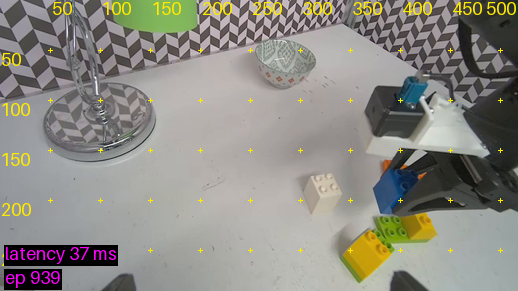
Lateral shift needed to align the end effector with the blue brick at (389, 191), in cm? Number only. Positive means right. +15.6
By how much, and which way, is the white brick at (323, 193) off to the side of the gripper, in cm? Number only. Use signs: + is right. +9.3
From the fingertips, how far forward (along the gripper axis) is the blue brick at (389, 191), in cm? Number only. 16.5
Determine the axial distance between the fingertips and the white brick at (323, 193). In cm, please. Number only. 18.8
